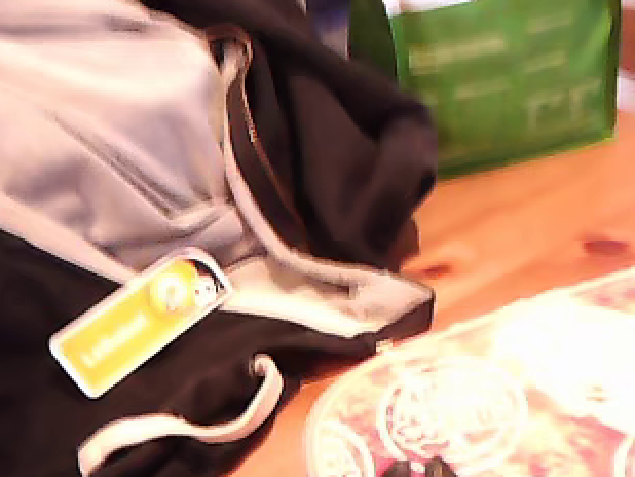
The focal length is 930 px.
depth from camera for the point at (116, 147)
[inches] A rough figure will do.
20

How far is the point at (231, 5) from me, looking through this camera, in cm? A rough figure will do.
56

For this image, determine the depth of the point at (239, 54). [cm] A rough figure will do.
55

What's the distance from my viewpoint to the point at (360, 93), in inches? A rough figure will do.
22

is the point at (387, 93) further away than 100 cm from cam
no

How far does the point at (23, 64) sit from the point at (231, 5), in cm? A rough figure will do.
13

